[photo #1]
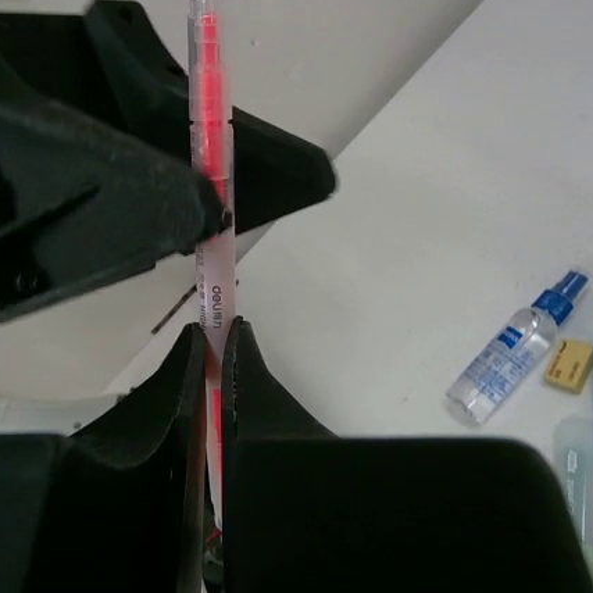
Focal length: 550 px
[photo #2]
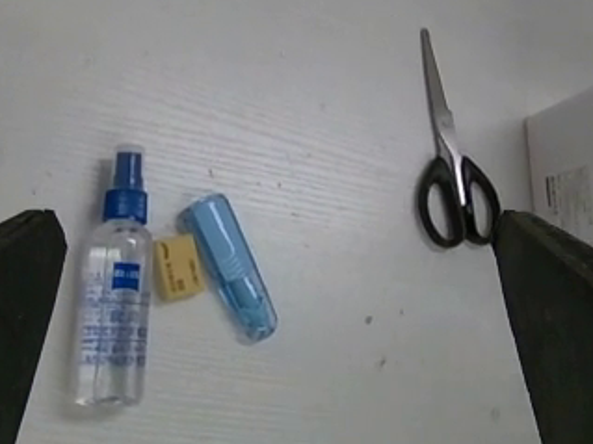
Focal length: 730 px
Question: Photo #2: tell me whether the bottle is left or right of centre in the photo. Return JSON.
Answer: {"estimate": "left"}

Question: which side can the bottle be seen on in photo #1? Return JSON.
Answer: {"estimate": "right"}

